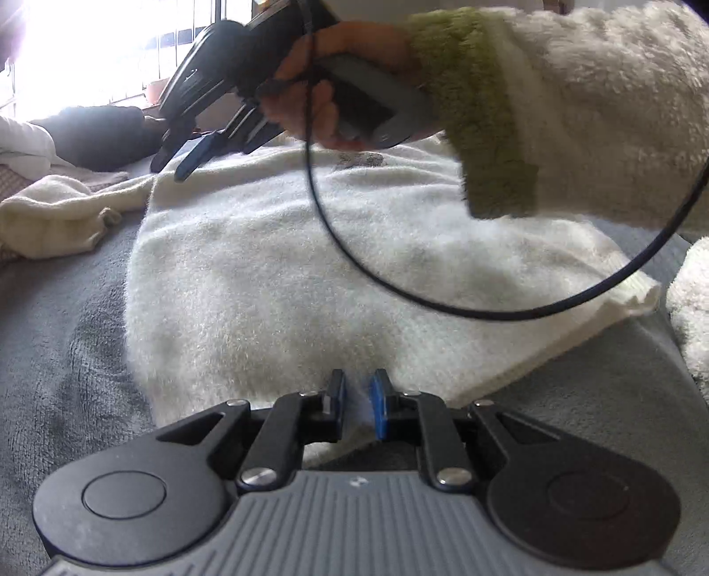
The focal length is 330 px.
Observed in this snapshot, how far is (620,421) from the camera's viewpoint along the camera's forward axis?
120mm

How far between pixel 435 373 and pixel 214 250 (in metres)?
0.177

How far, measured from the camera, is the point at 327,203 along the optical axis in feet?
0.922

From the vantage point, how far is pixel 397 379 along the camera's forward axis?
0.486ft

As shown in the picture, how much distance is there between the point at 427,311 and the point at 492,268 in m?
0.069

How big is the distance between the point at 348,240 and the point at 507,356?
137 millimetres

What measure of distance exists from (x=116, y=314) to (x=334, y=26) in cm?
22.4

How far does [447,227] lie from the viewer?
10.15 inches

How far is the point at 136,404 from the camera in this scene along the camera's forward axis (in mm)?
129

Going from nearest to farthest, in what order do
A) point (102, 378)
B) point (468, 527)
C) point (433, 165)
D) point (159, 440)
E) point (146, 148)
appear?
point (468, 527), point (159, 440), point (102, 378), point (433, 165), point (146, 148)

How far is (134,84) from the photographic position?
5.201 ft

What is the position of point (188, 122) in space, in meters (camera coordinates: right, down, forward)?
(-0.122, -0.129, 0.189)

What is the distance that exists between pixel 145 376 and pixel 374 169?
1.020 feet

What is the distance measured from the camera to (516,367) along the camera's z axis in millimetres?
153

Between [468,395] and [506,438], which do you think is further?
[468,395]

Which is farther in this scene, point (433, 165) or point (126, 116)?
point (126, 116)

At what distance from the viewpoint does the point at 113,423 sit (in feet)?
0.384

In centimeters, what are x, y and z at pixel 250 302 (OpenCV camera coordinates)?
(-6.2, 0.1, 18.5)

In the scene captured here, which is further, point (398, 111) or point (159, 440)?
point (398, 111)

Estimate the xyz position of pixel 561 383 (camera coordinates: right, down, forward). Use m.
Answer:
(0.107, 0.043, 0.144)

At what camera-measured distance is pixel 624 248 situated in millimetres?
283

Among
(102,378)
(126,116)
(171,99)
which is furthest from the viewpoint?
(126,116)

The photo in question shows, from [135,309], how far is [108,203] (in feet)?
0.651
